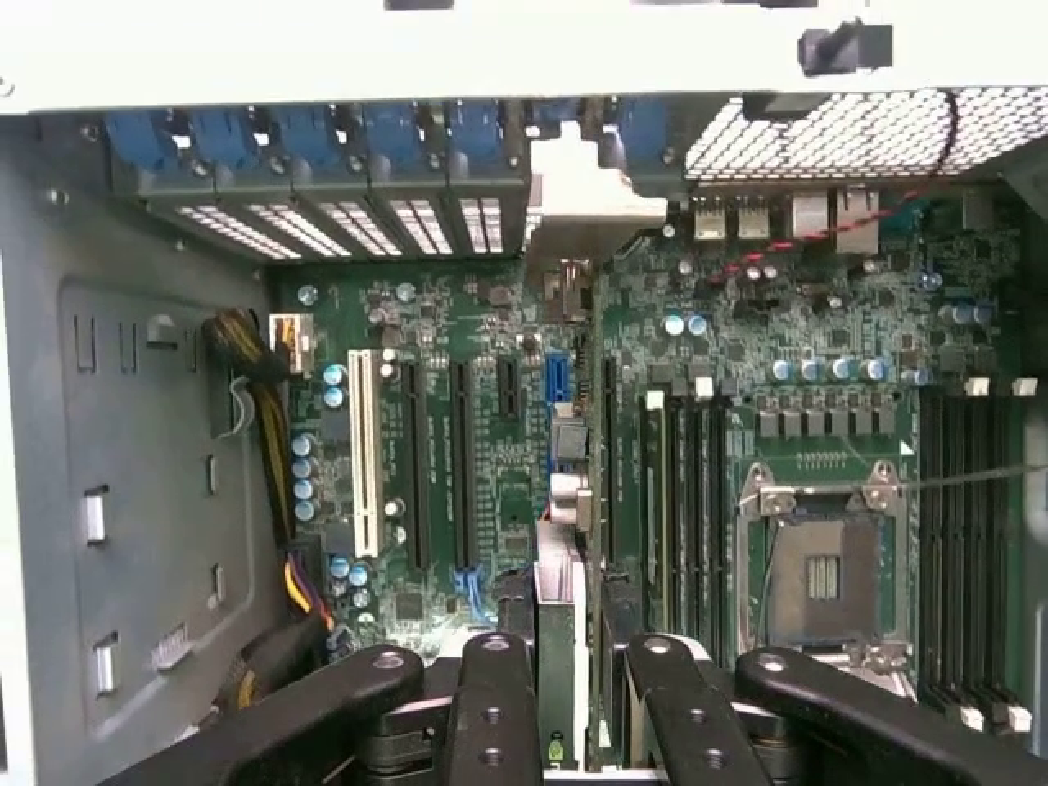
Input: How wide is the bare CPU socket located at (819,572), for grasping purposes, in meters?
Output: 0.048
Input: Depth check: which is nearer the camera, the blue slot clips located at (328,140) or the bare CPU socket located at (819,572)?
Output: blue slot clips
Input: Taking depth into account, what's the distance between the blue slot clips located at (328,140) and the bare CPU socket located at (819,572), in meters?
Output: 0.258
